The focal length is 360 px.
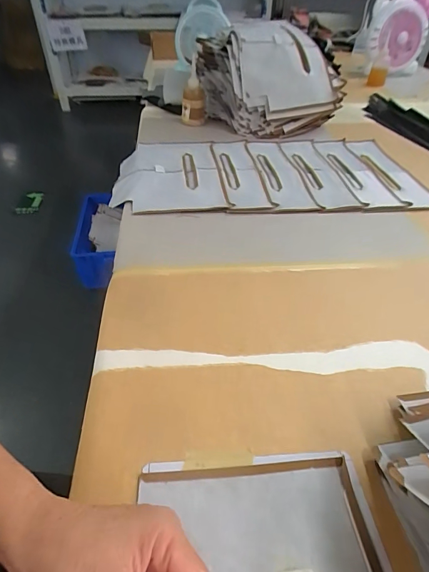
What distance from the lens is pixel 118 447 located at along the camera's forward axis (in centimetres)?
33.4

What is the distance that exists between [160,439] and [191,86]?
2.948ft

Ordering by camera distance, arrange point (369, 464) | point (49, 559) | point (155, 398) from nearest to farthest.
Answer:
point (49, 559)
point (369, 464)
point (155, 398)

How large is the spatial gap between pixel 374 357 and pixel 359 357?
0.018m

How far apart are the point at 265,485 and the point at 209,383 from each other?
4.48 inches

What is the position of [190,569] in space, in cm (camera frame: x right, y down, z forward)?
(-1.4, 16.0, 20.0)

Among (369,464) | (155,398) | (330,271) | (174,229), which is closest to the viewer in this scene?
(369,464)

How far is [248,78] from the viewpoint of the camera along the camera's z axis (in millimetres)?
881

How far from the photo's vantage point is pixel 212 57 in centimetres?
91.3

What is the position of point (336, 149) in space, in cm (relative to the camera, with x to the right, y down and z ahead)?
(30.8, -34.4, 89.6)

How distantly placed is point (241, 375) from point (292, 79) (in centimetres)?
81.9

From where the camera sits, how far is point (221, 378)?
0.393 metres

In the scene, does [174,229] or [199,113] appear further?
[199,113]

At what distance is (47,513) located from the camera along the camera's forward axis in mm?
209

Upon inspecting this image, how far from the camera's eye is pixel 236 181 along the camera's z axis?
0.738 meters

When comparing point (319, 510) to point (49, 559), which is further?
point (319, 510)

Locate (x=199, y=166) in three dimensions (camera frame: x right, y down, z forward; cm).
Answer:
(-3.2, -26.0, 77.7)

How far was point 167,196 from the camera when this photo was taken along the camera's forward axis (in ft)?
2.250

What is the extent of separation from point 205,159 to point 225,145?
5.37 inches

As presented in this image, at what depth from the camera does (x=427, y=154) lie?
83.5 centimetres

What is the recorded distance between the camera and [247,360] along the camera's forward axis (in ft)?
1.355

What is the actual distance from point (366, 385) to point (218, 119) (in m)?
0.868

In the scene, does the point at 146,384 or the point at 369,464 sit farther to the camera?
the point at 146,384
